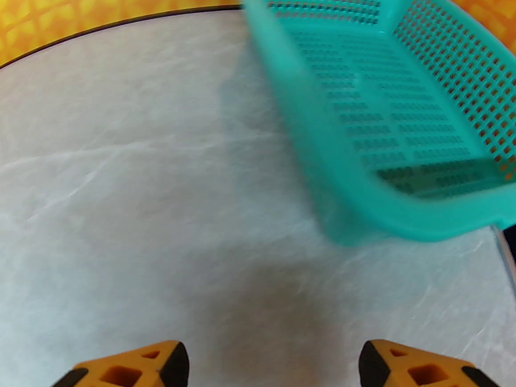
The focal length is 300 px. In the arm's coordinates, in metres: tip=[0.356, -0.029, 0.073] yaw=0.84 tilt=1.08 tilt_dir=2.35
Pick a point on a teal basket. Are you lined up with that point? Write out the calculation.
Teal basket: at (417, 124)
Spot straight below the gripper: (254, 356)
Gap right in the picture: about 0.146 m
Gap up in the picture: about 0.183 m
Picture right, in the arm's axes = (cos(yaw), sin(yaw)) = (cos(0.84), sin(0.84)) = (0.667, 0.745)
Picture up, in the arm's axes = (-sin(yaw), cos(yaw)) = (-0.745, 0.667)
Move = gap right * picture right + gap up * picture up = 0.146 * (0.667, 0.745) + 0.183 * (-0.745, 0.667) = (-0.039, 0.231) m
Goal = tip + move = (0.356, -0.029) + (-0.039, 0.231) = (0.317, 0.202) m
Distance to move = sqrt((-0.039)^2 + 0.231^2) = 0.234 m
Lined up (within 0.02 m)? 0.234 >= 0.02, so no
